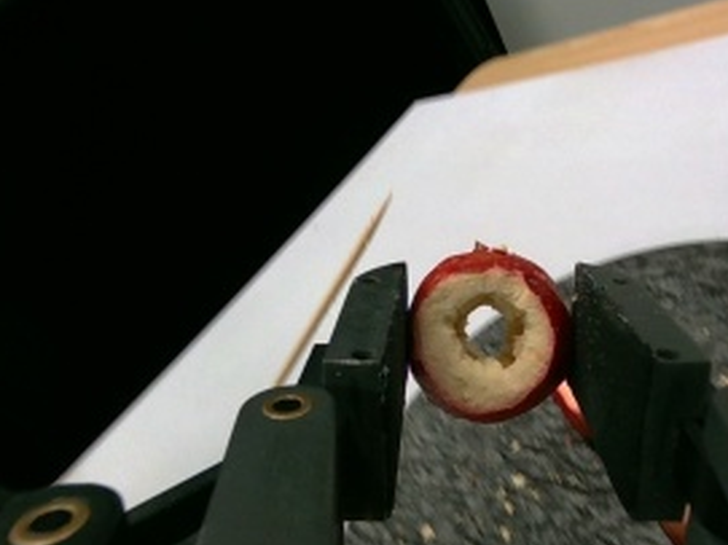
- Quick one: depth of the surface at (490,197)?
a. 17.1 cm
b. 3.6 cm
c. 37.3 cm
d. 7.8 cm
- c.
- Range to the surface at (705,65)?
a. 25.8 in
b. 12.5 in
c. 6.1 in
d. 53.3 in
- b.
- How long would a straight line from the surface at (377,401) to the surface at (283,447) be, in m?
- 0.014 m
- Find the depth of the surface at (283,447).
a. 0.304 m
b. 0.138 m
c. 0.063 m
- c.
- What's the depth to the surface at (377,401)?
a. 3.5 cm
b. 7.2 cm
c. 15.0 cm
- b.
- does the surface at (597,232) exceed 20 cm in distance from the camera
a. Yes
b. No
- a.
